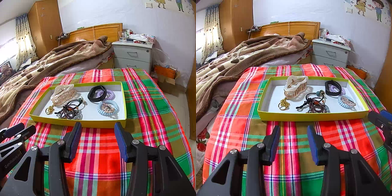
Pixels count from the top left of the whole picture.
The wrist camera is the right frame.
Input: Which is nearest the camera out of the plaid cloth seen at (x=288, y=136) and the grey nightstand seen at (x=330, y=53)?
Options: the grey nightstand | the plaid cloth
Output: the plaid cloth
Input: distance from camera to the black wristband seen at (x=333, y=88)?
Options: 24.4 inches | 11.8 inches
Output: 11.8 inches
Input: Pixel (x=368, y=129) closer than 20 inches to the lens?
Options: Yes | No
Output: Yes
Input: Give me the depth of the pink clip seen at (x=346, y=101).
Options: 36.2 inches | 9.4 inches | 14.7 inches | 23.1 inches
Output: 9.4 inches
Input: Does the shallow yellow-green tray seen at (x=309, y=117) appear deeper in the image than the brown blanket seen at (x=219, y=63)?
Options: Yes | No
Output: No
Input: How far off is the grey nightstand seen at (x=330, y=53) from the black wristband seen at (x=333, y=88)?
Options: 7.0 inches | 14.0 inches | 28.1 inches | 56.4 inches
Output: 28.1 inches
